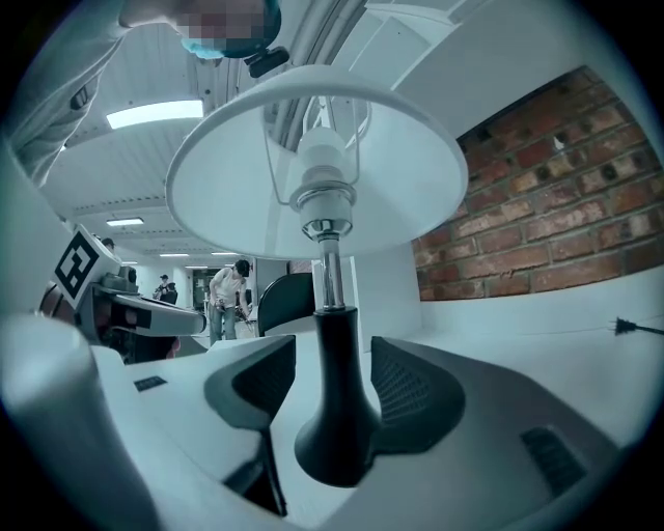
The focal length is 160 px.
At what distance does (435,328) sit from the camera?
374 mm

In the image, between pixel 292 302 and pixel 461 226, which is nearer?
pixel 461 226

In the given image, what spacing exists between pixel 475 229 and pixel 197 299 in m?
6.197

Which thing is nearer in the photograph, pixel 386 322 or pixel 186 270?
pixel 386 322

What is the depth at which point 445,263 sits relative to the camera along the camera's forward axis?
42.1 centimetres

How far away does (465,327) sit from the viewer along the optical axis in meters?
0.300

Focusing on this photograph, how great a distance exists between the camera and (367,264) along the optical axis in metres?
0.357

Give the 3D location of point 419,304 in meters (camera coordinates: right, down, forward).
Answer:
(0.254, 0.119, 0.419)

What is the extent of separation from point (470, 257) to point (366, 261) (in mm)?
302

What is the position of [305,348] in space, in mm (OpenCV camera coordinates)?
(-76, 236, 400)

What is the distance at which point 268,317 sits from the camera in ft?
1.725

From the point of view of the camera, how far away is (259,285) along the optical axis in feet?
7.443

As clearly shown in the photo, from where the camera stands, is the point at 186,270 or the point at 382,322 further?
the point at 186,270

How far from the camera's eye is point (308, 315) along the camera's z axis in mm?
621

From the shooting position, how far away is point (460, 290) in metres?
0.378

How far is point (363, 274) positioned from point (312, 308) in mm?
357

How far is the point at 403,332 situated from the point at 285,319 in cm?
41.4

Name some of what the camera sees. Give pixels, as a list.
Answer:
- black flared stem (334,395)
